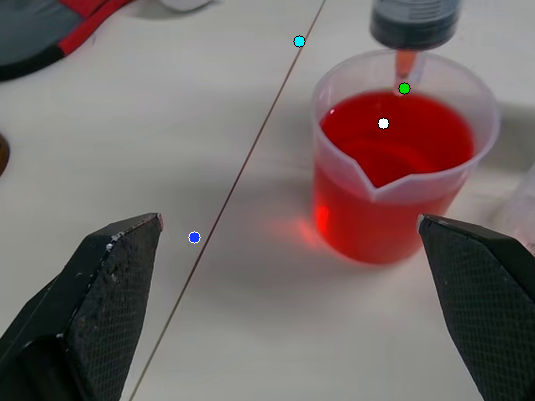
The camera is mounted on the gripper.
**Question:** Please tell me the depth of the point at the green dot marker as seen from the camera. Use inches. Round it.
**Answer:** About 8 inches

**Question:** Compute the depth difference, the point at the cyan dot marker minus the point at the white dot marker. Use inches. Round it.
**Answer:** About 6 inches

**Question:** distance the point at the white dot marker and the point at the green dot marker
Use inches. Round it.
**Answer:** About 1 inch

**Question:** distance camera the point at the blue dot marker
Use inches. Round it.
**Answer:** About 11 inches

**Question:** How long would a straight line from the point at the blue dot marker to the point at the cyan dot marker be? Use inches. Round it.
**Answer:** About 10 inches

